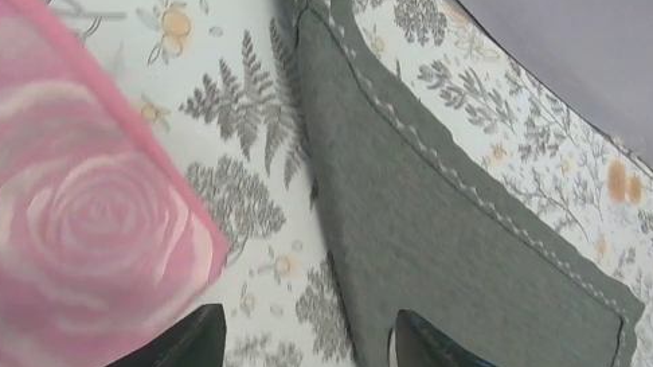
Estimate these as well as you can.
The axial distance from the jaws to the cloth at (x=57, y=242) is 1.7 inches.
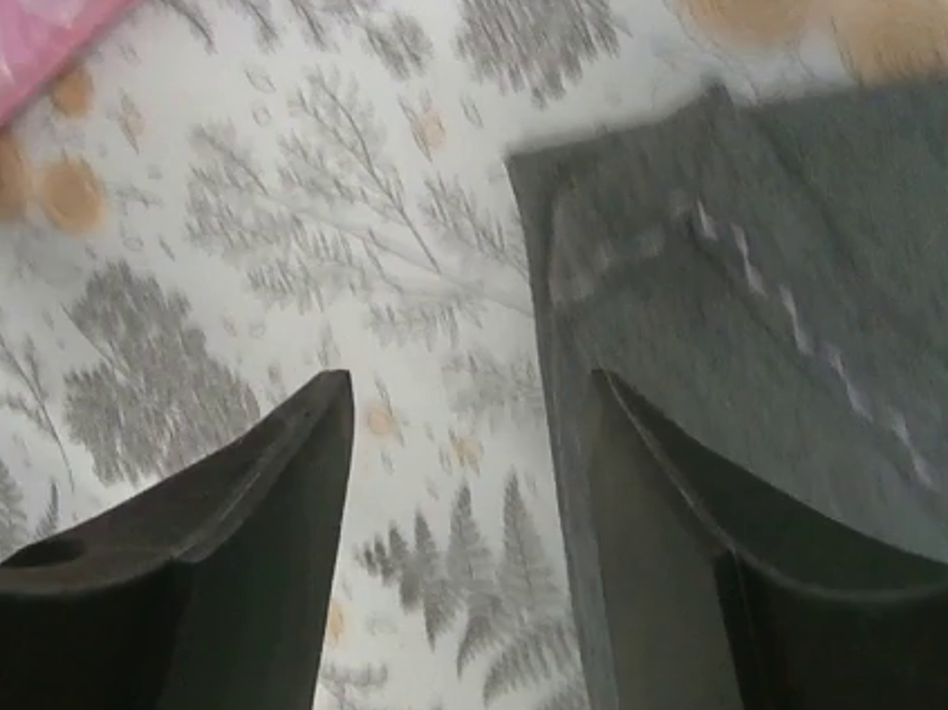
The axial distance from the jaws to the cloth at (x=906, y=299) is 2.2 inches.
